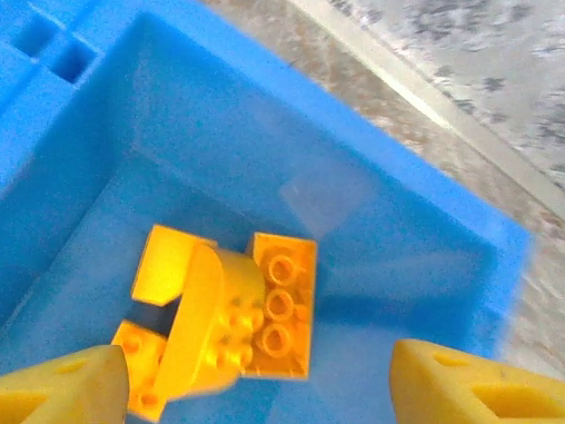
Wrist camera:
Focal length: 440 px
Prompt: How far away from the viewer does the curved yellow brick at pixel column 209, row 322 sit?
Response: The camera is 16.8 cm from the curved yellow brick at pixel column 209, row 322.

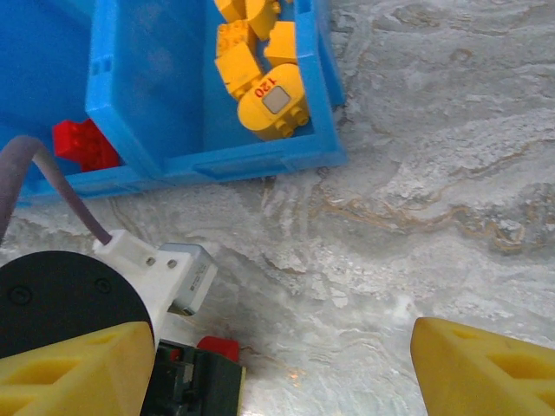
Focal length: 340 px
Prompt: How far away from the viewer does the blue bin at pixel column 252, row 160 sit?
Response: The camera is 24.7 cm from the blue bin at pixel column 252, row 160.

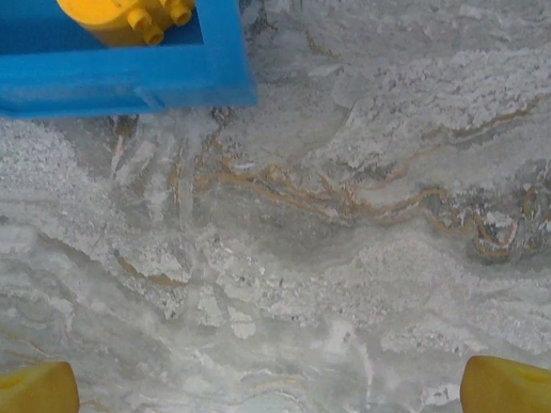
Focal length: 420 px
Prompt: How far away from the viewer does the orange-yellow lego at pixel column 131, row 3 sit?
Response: The camera is 17.0 cm from the orange-yellow lego at pixel column 131, row 3.

